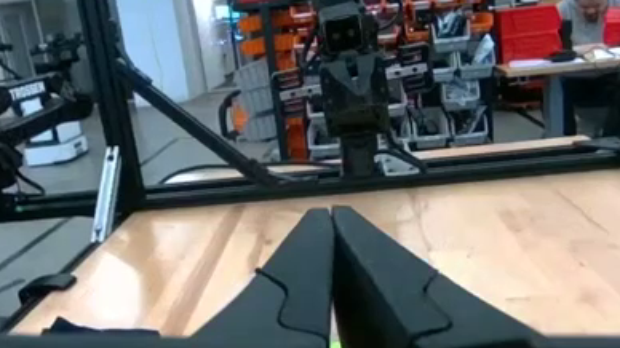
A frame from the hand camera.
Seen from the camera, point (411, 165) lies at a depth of 33.4 inches.
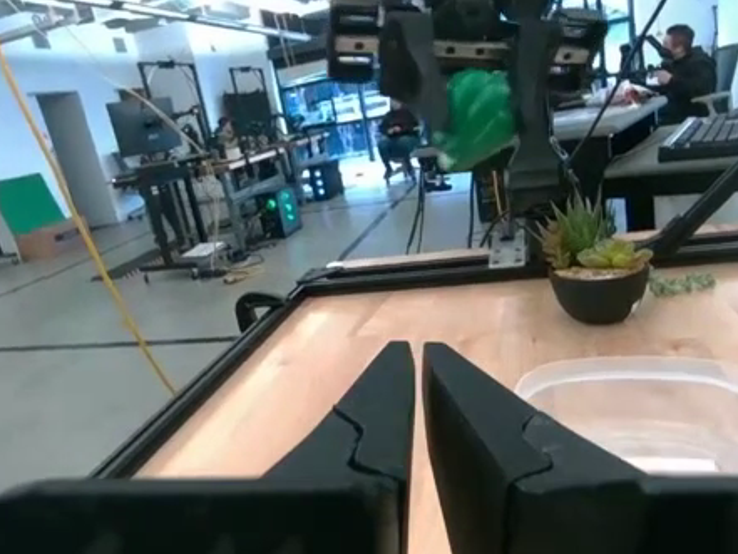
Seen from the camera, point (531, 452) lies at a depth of 2.5 inches.
